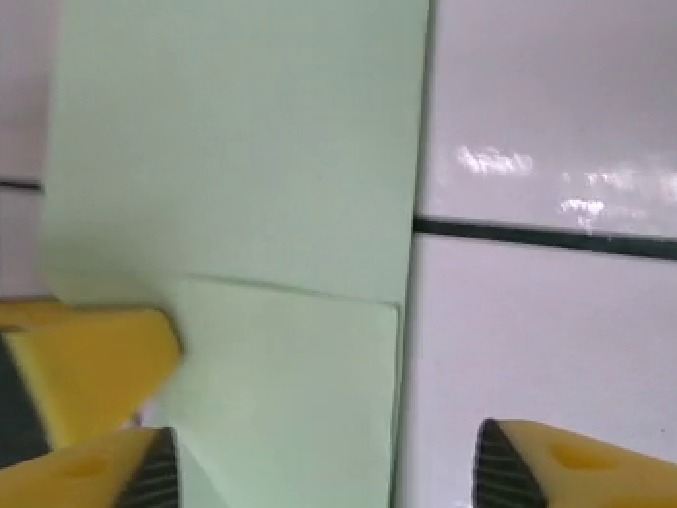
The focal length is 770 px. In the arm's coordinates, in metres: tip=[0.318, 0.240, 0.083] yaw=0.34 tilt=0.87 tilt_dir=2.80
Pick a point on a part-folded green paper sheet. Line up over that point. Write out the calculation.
Part-folded green paper sheet: pixel (231, 163)
Going straight down, the gripper lands at: (583, 365)
Offset right in the picture ≈ -0.097 m
Offset up in the picture ≈ 0.044 m
Picture right, in the arm's axes = (cos(yaw), sin(yaw)) = (cos(0.34), sin(0.34)) = (0.943, 0.333)
Picture up, in the arm's axes = (-sin(yaw), cos(yaw)) = (-0.333, 0.943)
Move = offset right × picture right + offset up × picture up = -0.097 × (0.943, 0.333) + 0.044 × (-0.333, 0.943) = (-0.106, 0.009) m
New position = tip + move = (0.318, 0.240) + (-0.106, 0.009) = (0.212, 0.249) m
Length of the move = √((-0.106)² + 0.009²) = 0.106 m
Lined up already (within 0.02 m)? 0.106 ≥ 0.02, so no
